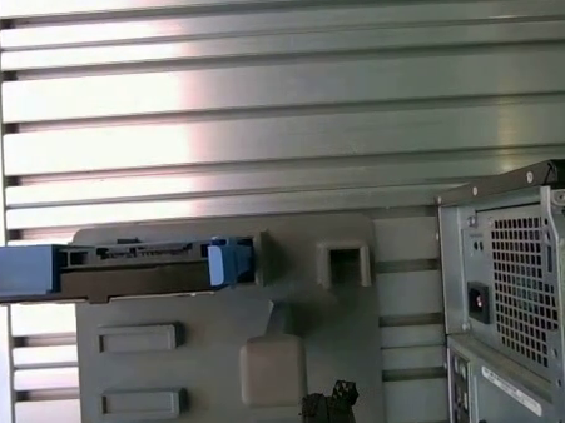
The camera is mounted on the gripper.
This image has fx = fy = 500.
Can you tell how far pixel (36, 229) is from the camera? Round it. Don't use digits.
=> fifteen inches
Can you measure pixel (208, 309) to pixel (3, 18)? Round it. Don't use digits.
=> eleven inches
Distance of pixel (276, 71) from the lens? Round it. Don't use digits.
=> fifteen inches
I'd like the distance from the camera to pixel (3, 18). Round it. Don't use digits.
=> fifteen inches
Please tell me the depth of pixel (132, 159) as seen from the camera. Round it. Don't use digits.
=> fifteen inches
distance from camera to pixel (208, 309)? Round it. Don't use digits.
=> fourteen inches
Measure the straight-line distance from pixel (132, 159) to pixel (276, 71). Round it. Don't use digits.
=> five inches
